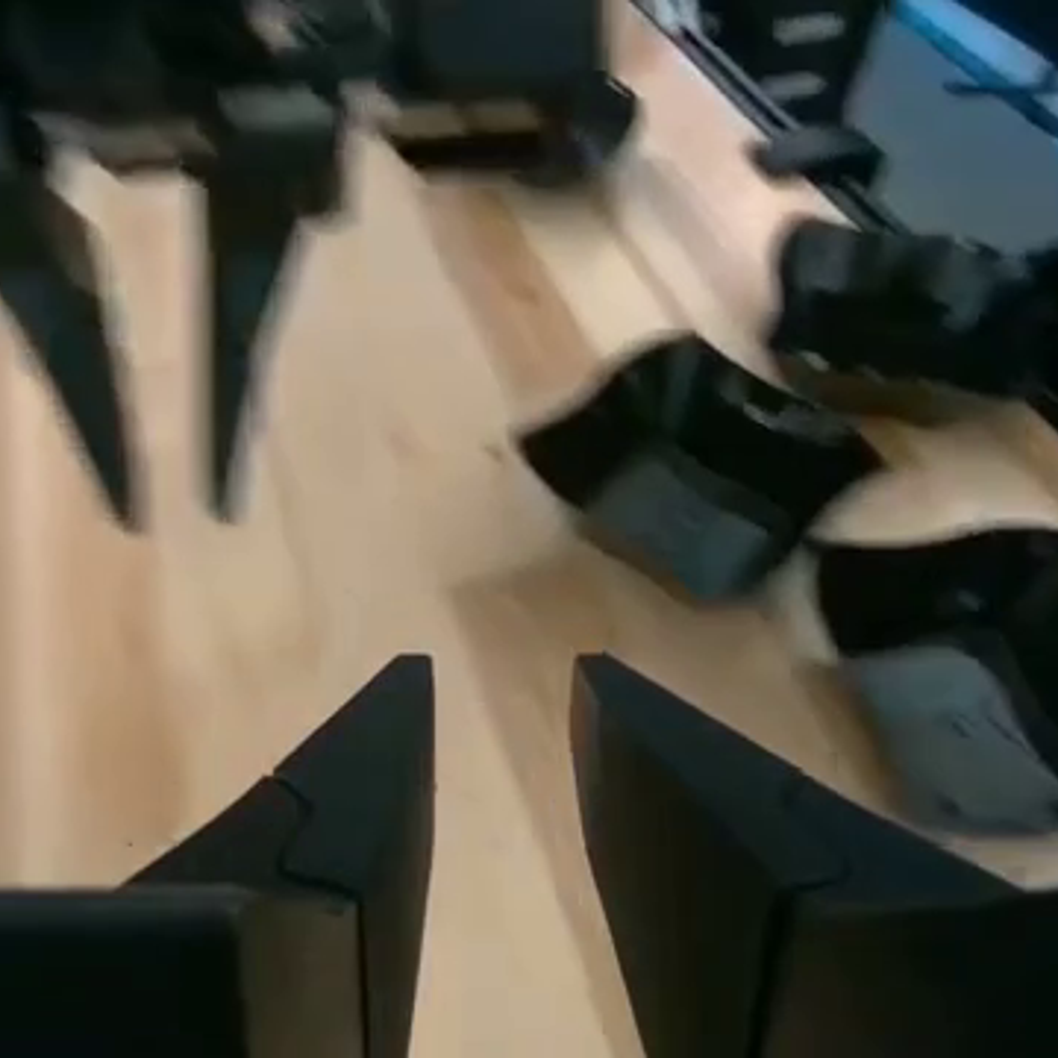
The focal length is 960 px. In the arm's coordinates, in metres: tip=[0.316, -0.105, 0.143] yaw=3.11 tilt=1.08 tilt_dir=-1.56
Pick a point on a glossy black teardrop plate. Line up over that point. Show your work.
Glossy black teardrop plate: at (697, 465)
Spot straight below the gripper: (517, 1048)
Offset right in the picture: about 0.073 m
Offset up in the picture: about 0.179 m
Picture right, in the arm's axes = (cos(yaw), sin(yaw)) = (cos(3.11), sin(3.11)) = (-1.000, 0.032)
Picture up, in the arm's axes = (-sin(yaw), cos(yaw)) = (-0.032, -1.000)
Move = offset right * picture right + offset up * picture up = 0.073 * (-1.000, 0.032) + 0.179 * (-0.032, -1.000) = (-0.079, -0.177) m
Target = tip + move = (0.316, -0.105) + (-0.079, -0.177) = (0.237, -0.282) m
Length of the move = sqrt((-0.079)^2 + (-0.177)^2) = 0.194 m
Lined up before moving (within 0.02 m)? 0.194 >= 0.02, so no
